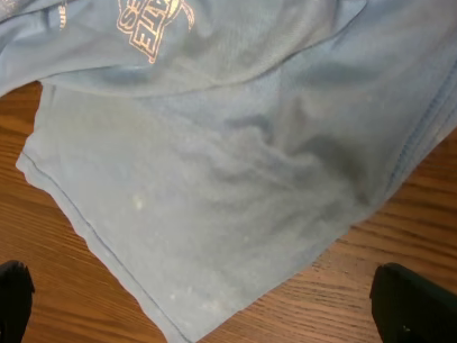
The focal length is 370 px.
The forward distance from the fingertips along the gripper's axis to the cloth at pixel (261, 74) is 12.4 centimeters.
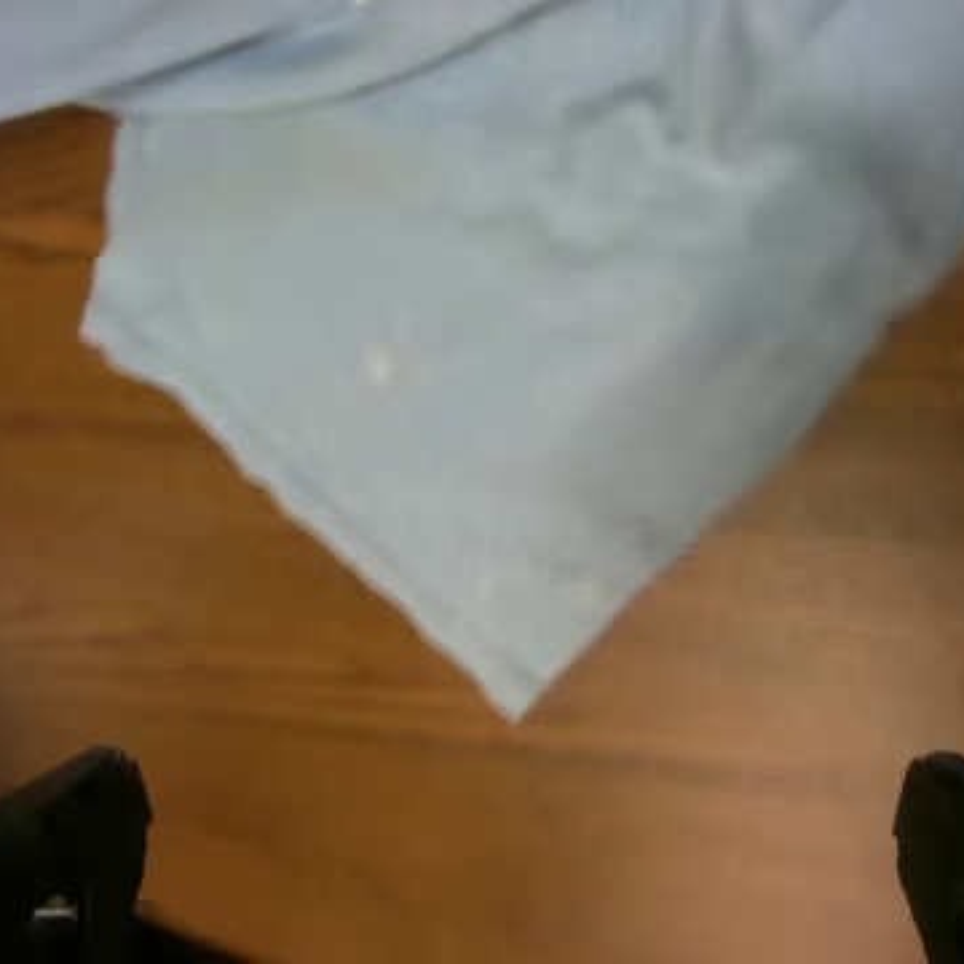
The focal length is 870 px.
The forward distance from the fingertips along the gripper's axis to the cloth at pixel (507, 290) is 15.6 centimeters.
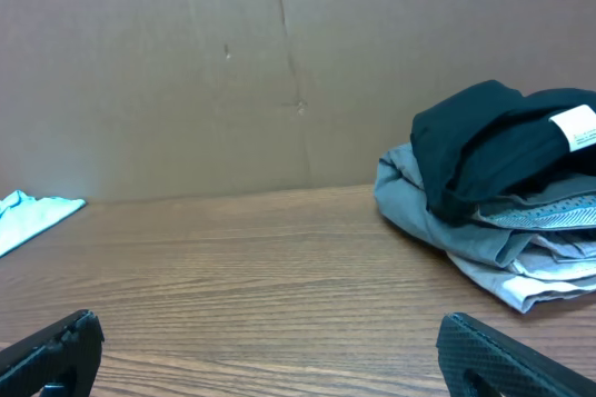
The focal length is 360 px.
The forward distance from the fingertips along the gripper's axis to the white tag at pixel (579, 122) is 21.2 centimeters.
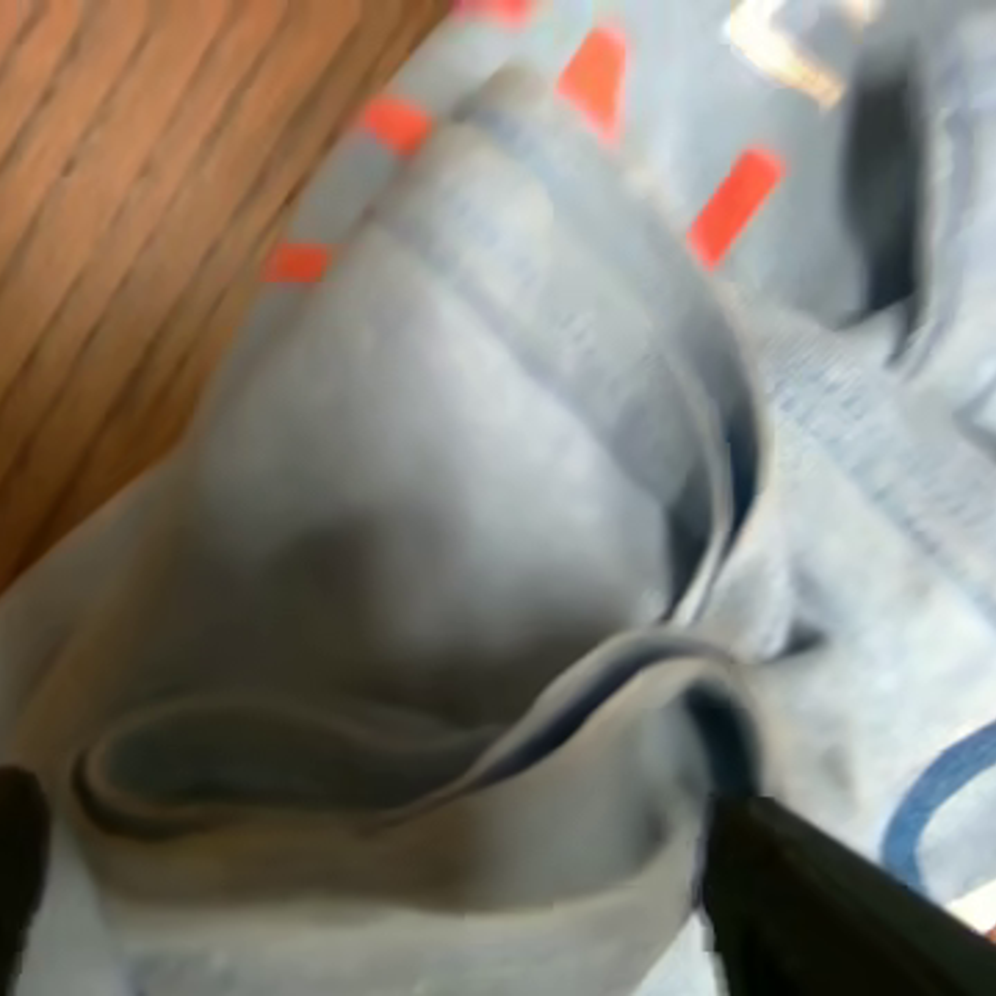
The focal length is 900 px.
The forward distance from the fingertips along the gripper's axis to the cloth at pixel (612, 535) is 4.1 centimeters.
